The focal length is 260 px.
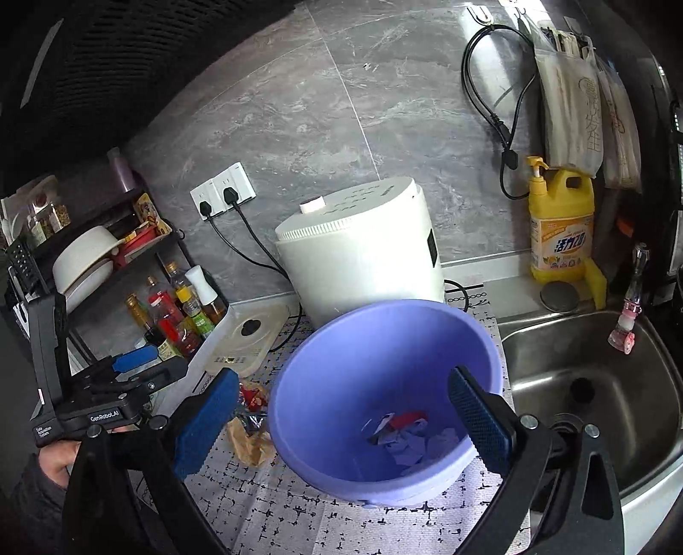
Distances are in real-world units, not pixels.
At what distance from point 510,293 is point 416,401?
0.951ft

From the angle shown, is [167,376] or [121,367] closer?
[167,376]

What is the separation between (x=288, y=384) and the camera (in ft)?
0.766

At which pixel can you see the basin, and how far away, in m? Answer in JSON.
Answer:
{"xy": [384, 342], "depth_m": 0.285}

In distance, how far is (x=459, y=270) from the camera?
0.496 metres

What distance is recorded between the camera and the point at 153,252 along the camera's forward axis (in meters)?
0.537

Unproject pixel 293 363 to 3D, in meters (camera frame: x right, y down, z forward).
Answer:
(-0.046, 0.068, 0.246)

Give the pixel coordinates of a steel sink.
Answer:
[598,384]

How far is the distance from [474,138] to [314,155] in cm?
29.7

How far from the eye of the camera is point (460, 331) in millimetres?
216

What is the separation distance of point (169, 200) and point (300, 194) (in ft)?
1.290

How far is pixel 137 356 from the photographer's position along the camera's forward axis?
21.4 centimetres

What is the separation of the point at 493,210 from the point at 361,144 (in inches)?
10.76

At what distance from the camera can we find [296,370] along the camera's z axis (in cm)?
24.7

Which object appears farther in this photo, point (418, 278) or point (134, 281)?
point (134, 281)

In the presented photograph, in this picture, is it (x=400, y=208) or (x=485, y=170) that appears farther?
(x=485, y=170)

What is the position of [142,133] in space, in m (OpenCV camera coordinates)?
(-0.543, -0.435, 0.458)

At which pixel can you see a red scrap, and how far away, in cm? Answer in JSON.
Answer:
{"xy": [408, 420], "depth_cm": 30.0}

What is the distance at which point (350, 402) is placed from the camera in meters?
0.300

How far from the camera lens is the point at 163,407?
446 millimetres
